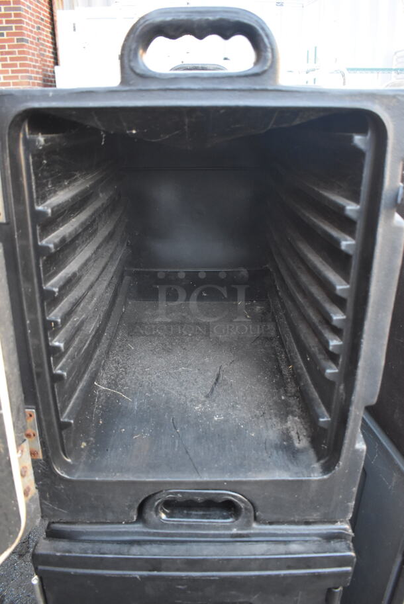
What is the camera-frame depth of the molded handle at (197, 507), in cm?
60.6
